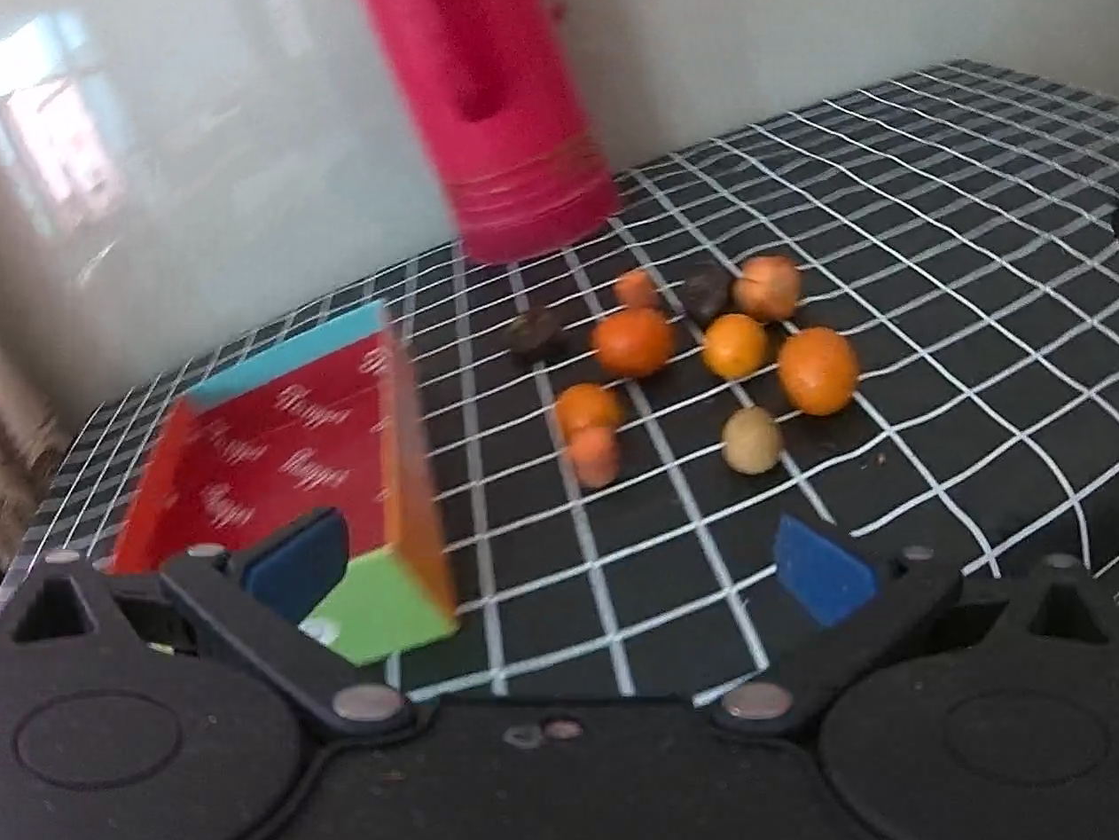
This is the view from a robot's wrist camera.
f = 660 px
If you nudge a selection box from the small orange at (815, 360) to the reddish-orange fruit at (633, 341) on this image using arrow keys, do you press right or left?
Answer:
Left.
With x counting up from the image's left edge, would assigning the reddish-orange fruit at (633, 341)'s x to the small orange at (815, 360) by mistake give an x that is too large or too small?
Answer:
Too small.
